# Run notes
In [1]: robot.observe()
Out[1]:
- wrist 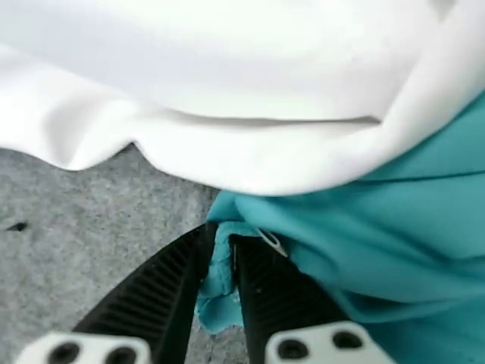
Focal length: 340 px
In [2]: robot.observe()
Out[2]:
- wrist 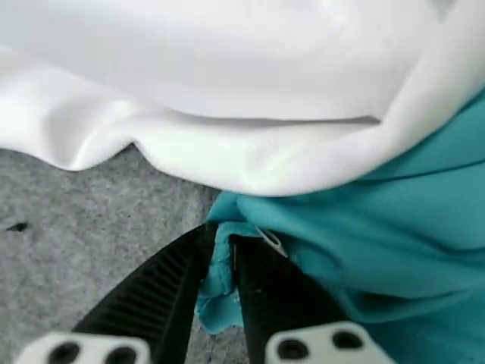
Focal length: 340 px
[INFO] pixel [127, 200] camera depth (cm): 12.3
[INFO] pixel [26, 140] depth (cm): 10.9
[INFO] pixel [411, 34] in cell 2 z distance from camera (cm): 10.0
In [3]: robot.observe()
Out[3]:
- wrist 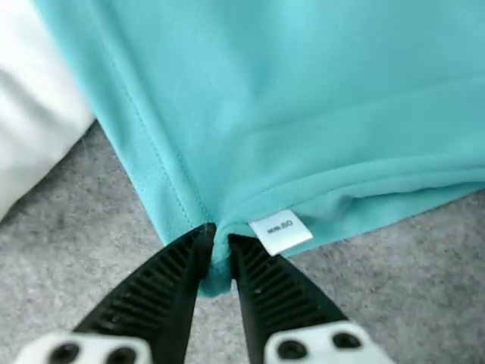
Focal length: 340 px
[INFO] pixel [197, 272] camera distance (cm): 11.2
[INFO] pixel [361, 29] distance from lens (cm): 14.3
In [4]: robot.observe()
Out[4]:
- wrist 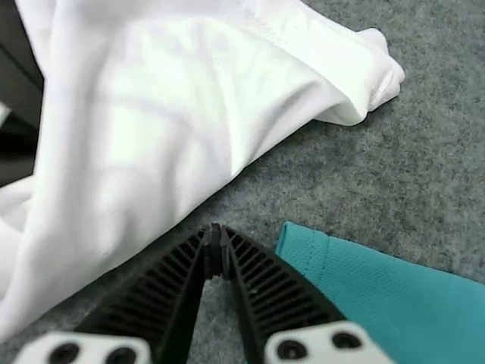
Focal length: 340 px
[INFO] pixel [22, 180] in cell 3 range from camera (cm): 16.5
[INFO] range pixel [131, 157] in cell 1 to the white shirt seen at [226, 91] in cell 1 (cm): 4.0
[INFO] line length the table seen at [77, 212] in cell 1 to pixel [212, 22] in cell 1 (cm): 8.1
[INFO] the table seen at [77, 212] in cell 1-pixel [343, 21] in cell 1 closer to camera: pixel [343, 21] in cell 1
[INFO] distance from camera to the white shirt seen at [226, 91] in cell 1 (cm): 11.2
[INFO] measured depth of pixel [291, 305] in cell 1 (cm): 8.8
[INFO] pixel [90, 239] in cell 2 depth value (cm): 12.6
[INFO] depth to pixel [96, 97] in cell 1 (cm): 11.4
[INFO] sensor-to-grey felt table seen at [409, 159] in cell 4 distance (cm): 16.6
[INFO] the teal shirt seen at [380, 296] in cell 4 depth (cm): 14.9
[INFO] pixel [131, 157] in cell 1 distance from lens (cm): 12.0
